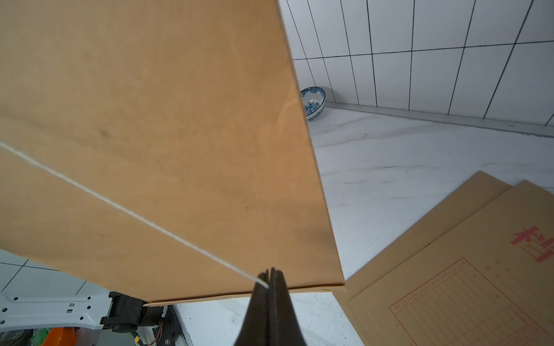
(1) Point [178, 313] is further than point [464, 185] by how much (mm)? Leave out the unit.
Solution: 164
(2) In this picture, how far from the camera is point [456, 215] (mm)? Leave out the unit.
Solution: 334
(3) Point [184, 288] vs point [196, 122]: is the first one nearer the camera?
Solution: No
